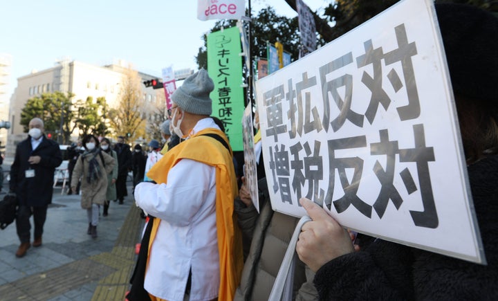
- the pedestrian walking near 33,183_width: 0.51 meters.
- the pedestrian walking near 33,183 size along longest axis: 1.69 meters.
- estimated depth of the pedestrian walking near 33,183: 4.30 meters.
